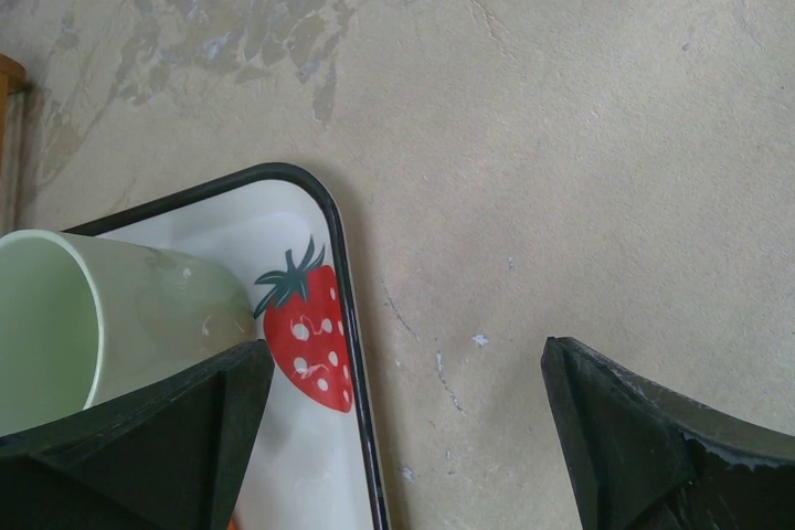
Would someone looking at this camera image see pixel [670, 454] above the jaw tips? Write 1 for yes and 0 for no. 0
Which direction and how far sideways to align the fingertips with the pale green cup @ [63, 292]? left: 161 mm
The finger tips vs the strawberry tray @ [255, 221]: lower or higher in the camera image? lower
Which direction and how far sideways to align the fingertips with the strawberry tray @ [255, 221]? left: 86 mm
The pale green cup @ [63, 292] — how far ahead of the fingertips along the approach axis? 55 mm
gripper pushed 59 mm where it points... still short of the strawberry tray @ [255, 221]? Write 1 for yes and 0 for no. 1
